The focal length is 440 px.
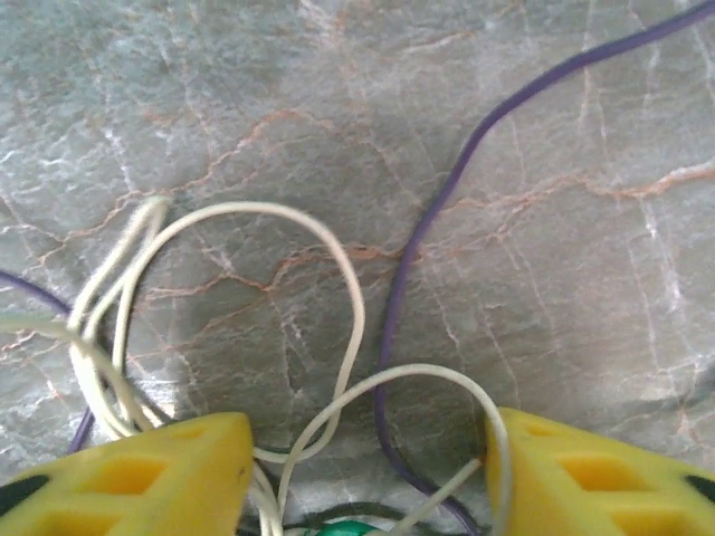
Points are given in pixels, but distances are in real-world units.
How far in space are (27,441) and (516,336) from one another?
0.347 ft

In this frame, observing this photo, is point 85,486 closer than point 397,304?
Yes

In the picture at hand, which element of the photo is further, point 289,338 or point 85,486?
point 289,338

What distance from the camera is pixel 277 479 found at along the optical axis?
0.096m

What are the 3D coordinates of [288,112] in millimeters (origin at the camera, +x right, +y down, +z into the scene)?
(-13, -28, 79)

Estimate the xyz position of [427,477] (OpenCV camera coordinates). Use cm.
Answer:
(1.4, 4.7, 9.5)

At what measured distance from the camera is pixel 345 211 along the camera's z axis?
8.3 centimetres

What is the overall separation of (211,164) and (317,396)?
0.167 feet

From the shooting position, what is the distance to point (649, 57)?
0.078m

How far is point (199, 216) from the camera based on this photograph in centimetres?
8.3

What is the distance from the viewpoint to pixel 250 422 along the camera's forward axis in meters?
0.092

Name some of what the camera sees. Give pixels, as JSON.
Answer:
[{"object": "purple cable", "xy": [426, 221]}]

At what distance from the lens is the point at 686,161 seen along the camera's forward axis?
0.267 feet

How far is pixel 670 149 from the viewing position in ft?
0.265

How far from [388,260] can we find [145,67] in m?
0.056

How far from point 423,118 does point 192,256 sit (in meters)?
0.051

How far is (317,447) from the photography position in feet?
0.306
